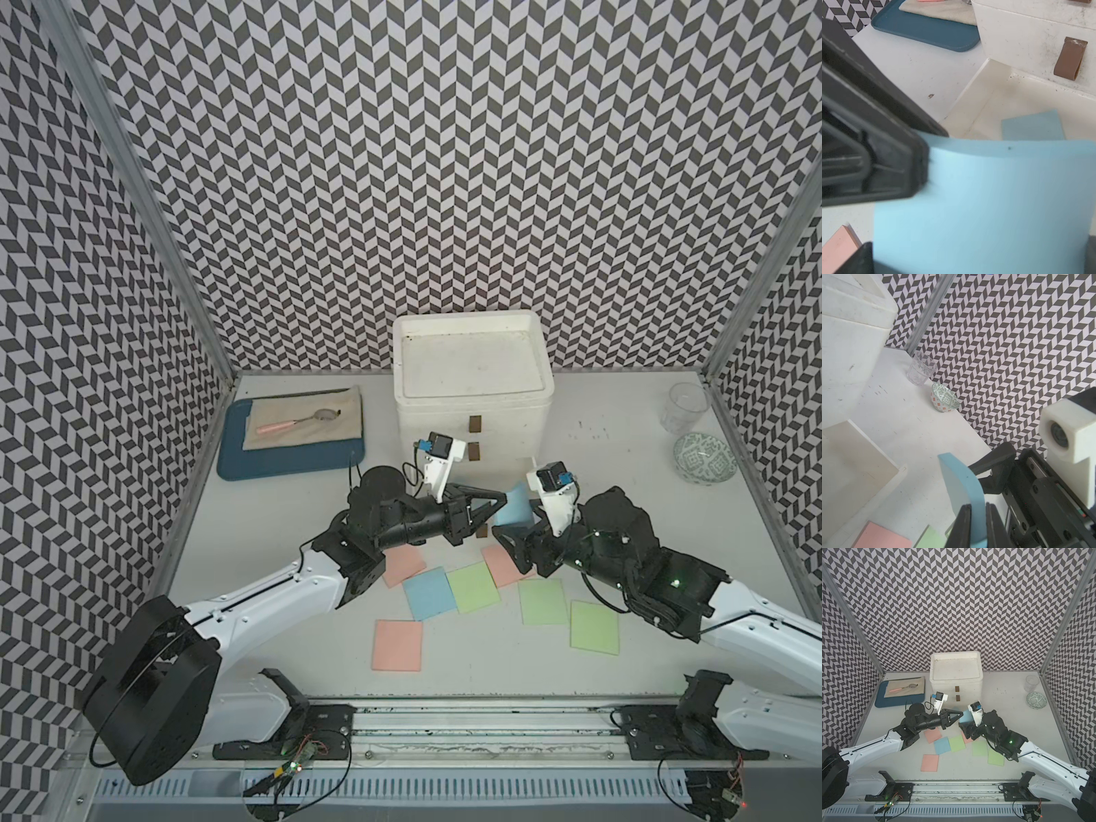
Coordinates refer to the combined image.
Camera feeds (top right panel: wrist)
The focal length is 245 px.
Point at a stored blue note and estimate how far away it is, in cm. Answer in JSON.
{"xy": [1032, 125], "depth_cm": 33.4}
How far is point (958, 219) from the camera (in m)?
0.069
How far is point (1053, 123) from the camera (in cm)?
32.8
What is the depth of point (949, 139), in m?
0.073
